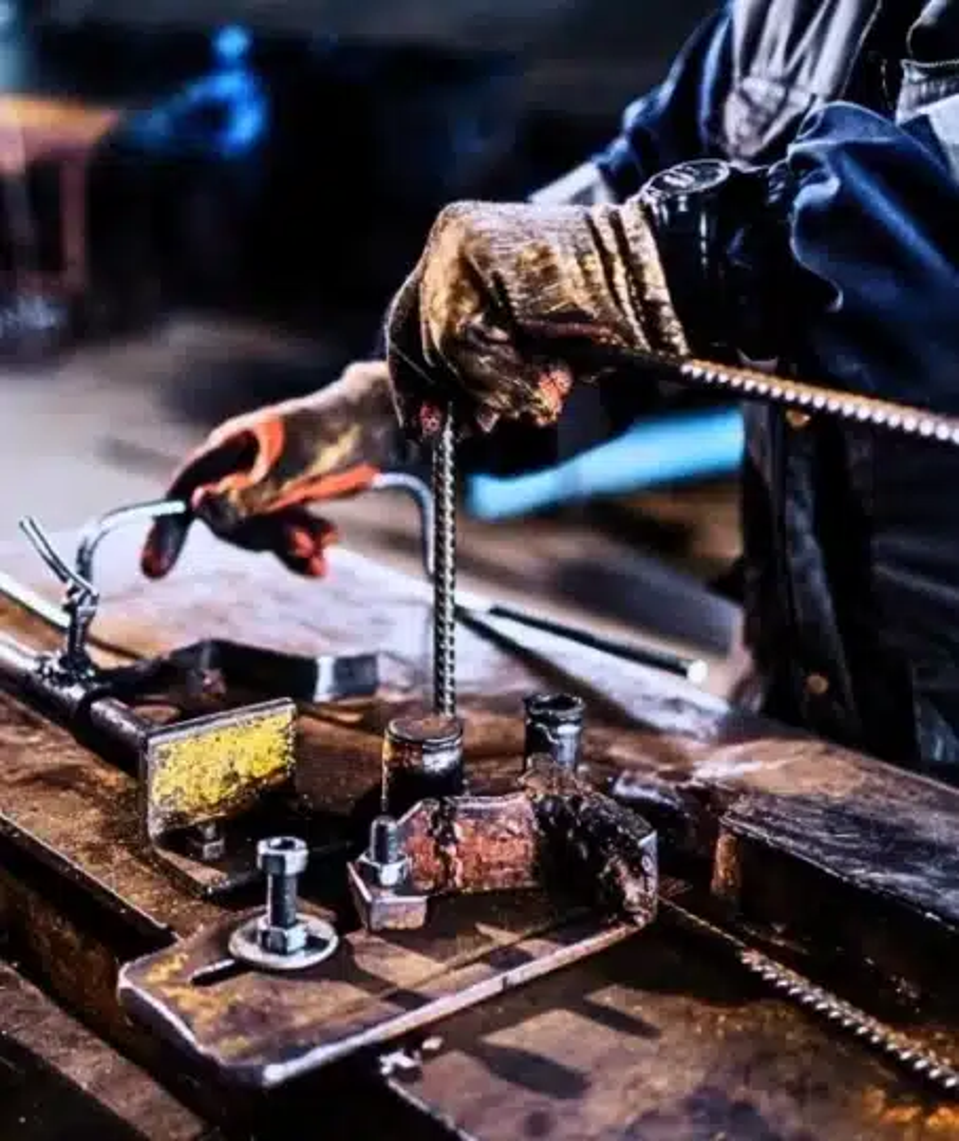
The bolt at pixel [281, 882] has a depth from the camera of 5 ft.
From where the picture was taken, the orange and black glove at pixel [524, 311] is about 5 ft away.
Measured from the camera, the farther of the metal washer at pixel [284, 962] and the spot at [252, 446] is the spot at [252, 446].
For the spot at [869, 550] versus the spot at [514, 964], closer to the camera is the spot at [514, 964].
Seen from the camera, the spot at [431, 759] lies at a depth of 5 ft.
